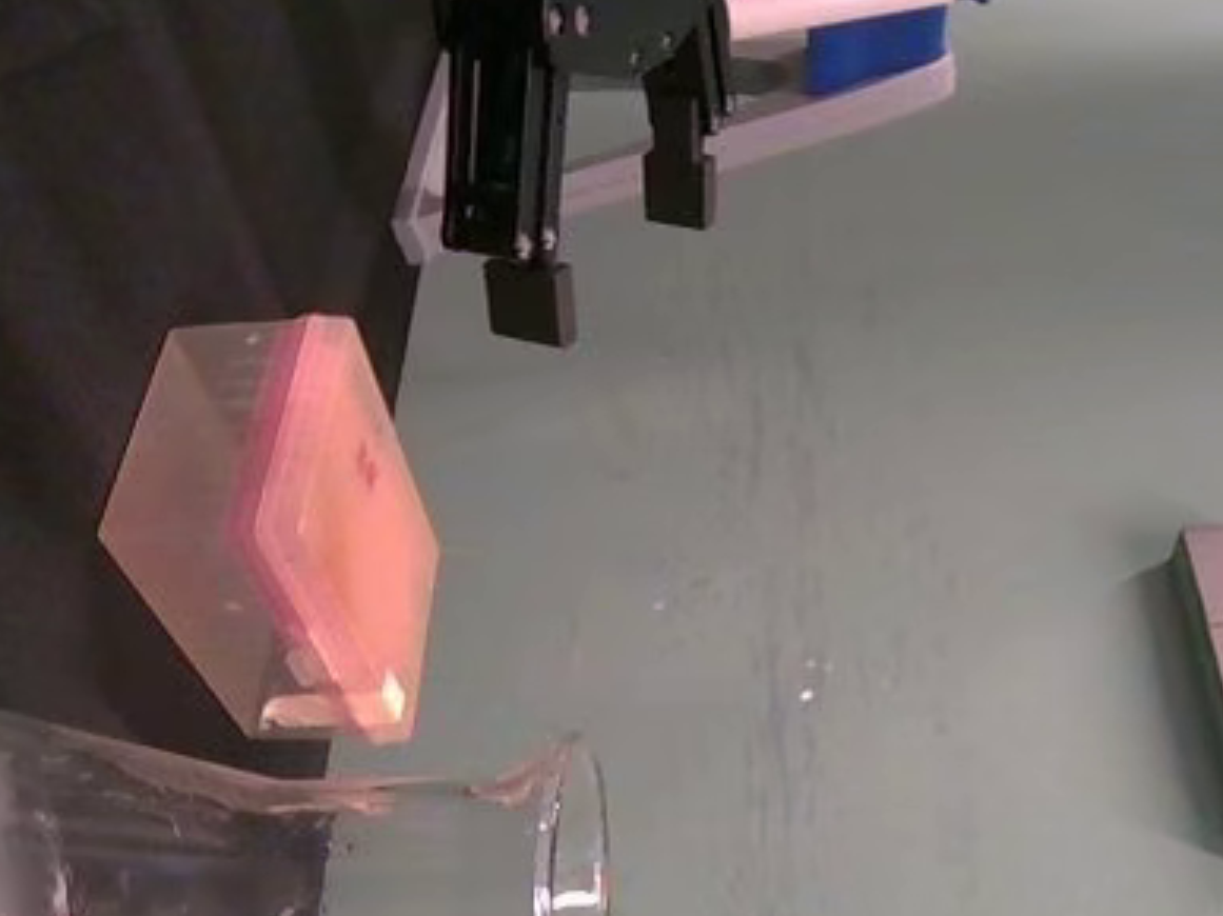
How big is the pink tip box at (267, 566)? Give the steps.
Real size ≈ 13.0 cm
Edge pixels: (263, 737), (274, 323)
Apparent size = √((274 - 263)² + (737 - 323)²) = 414 px
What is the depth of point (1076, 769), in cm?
84.4
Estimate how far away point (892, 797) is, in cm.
83.7
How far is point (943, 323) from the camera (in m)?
1.058
